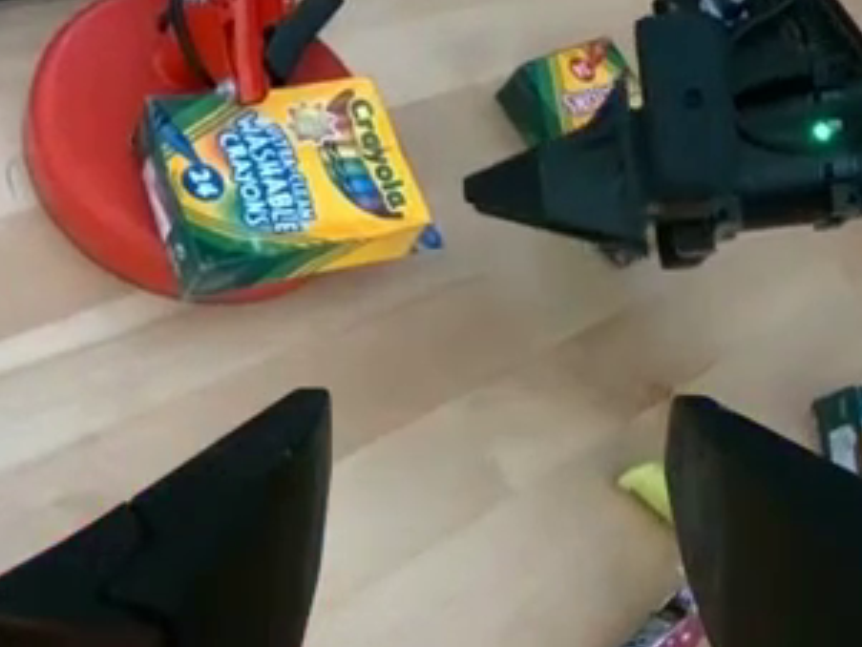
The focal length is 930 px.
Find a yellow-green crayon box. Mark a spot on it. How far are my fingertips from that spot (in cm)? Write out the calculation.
Where the fingertips would meet: pixel (495, 432), depth ≈ 11.0 cm
Yellow-green crayon box: pixel (282, 190), depth ≈ 35.5 cm
Forward = object depth - fingertip depth = 35.5 - 11.0 = 24.5 cm
Right of the fingertips ≈ -5.9 cm
Down from the fingertips ≈ -5.0 cm
Distance = √(forward² + right² + down²) = √(24.5² + (-5.9)² + (-5.0)²) = 25.7 cm
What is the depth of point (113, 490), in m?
0.329
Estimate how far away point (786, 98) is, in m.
0.342
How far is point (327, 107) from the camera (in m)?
0.377
